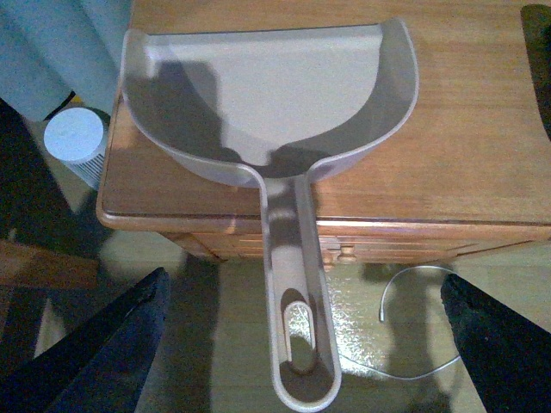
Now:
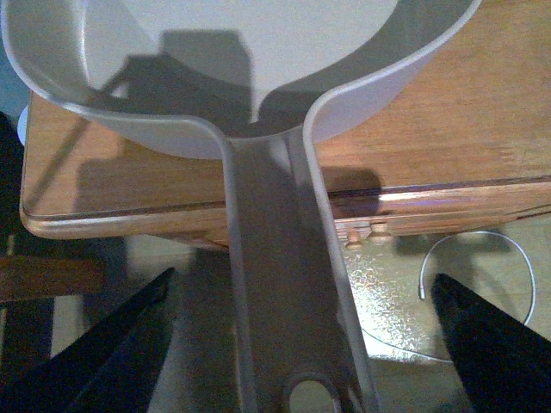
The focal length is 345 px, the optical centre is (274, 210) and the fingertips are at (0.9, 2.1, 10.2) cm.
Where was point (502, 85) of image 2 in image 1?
[429, 159]
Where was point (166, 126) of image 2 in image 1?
[222, 167]
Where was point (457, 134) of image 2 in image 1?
[398, 187]
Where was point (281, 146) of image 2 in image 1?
[290, 187]
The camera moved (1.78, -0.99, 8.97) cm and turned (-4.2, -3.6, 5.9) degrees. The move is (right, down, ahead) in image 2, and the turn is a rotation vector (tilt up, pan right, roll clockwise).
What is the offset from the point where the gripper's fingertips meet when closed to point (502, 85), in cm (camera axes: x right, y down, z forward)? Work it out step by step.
In image 1: (429, 159)
Lens distortion: small
Without the rotation = (429, 159) rotated by (4.2, 3.6, -5.9) degrees = (451, 113)
Parallax in x = 451 − 502 = -51 px
Pixels from centre = 451 − 274 = 177 px
Depth = (focal length × move right − pixels from centre × move ahead) / parallax = (345 × 1.78 − 177 × 8.97) / (-51) = (614.1 − 1587.69) / (-51) = -973.59 / (-51) = 19.1 cm
Right of the camera ≈ 12.8 cm
Down from the camera ≈ -7.0 cm
Offset = (right, down, depth) − fingertips = (12.8, -7.0, 19.1) − (0.9, 2.1, 10.2) = (11.9, -9.1, 8.9) cm
Between the fingers? no
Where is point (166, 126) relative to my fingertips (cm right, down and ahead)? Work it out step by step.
In image 1: (222, 167)
Lens distortion: small
Without the rotation = (222, 167) rotated by (4.2, 3.6, -5.9) degrees = (238, 146)
Parallax in x = 238 − 166 = 72 px
Pixels from centre = 238 − 274 = -36 px
Depth = (focal length × move right − pixels from centre × move ahead) / parallax = (345 × 1.78 − (-36) × 8.97) / 72 = (614.1 − (-322.92)) / 72 = 937.02 / 72 = 13.0 cm
Right of the camera = (x − centre x) × depth / focal length = (166 − 274) × 13.0 / 345 = -4.1 cm
Down from the camera = (y − centre y) × depth / focal length = (126 − 210) × 13.0 / 345 = -3.2 cm
Offset = (right, down, depth) − fingertips = (-4.1, -3.2, 13.0) − (0.9, 2.1, 10.2) = (-5.0, -5.3, 2.8) cm
Between the fingers? no
